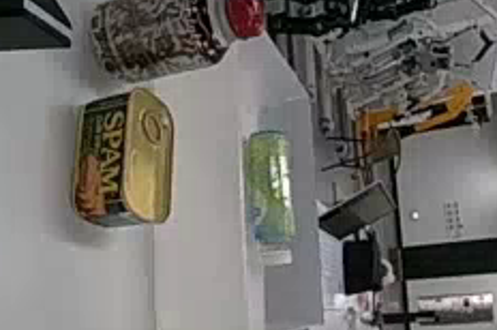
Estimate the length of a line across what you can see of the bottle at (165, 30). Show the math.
Actual span ≈ 13.1 cm
Edge pixels: (96, 46), (263, 8)
Span in pixels = √((263 - 96)² + (46 - 8)²) = 171 px
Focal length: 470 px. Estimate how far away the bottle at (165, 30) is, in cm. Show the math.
Depth = focal length · actual span / span in pixels = 470 · 13.1 / 171 = 36.0 cm
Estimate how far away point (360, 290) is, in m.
1.651
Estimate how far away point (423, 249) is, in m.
8.634
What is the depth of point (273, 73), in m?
0.593
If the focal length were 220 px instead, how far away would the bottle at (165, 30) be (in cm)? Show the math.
Depth = focal length · actual span / span in pixels = 220 · 13.1 / 171 = 16.9 cm
